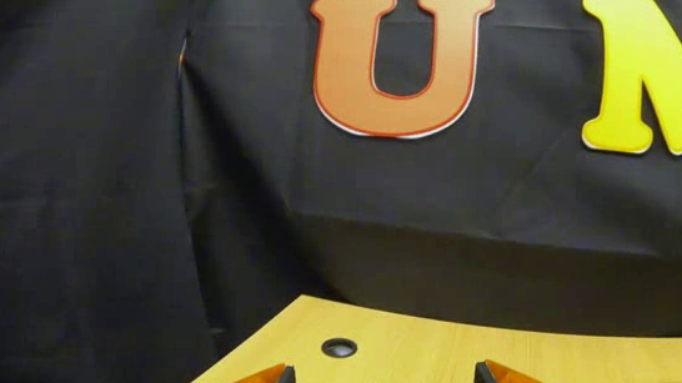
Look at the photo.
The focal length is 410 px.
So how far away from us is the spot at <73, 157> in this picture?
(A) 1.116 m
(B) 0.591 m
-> (B) 0.591 m
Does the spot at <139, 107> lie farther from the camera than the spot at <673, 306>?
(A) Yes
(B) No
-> (A) Yes
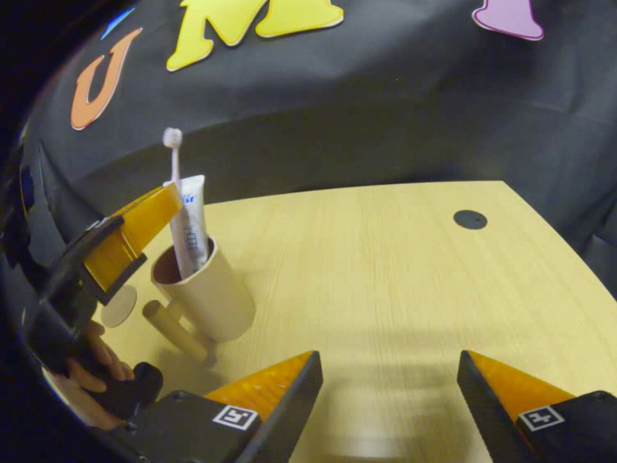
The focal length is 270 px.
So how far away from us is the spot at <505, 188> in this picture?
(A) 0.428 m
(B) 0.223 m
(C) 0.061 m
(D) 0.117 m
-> (A) 0.428 m
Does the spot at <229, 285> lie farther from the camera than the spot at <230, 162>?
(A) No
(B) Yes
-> (A) No
